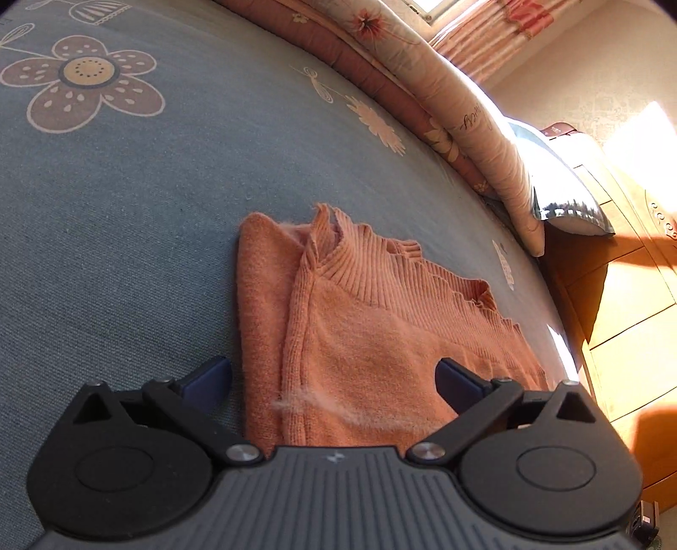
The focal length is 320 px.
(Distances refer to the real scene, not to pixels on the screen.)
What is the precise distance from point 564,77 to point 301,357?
2.355m

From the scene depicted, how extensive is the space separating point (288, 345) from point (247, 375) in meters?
0.025

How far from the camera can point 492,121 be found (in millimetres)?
664

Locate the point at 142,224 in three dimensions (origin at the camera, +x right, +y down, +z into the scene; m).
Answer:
(-0.106, -0.034, 0.149)

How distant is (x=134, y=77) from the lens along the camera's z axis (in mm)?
190

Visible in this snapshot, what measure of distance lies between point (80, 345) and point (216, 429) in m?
0.087

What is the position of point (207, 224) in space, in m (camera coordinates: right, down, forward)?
(-0.078, -0.037, 0.180)

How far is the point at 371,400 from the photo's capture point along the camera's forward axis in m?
0.170

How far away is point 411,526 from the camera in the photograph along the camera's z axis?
0.041 m

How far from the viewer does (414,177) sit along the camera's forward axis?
0.488 meters

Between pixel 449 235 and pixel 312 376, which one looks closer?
pixel 312 376

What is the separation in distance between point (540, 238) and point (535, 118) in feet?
3.827

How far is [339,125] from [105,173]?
1.067 ft

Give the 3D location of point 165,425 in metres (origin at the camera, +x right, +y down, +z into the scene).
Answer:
(-0.049, 0.040, 0.075)

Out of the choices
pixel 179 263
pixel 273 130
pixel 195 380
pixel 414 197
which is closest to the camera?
pixel 195 380

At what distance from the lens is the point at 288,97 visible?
1.132 ft

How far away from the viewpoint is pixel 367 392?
0.171 metres

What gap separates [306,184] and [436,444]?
0.245 meters

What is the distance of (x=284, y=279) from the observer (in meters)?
0.178

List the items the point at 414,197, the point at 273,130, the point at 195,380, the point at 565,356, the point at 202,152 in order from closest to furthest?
the point at 195,380 < the point at 202,152 < the point at 273,130 < the point at 414,197 < the point at 565,356

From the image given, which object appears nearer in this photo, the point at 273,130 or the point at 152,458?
the point at 152,458

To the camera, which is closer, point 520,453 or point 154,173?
point 520,453

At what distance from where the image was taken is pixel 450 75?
0.574 meters
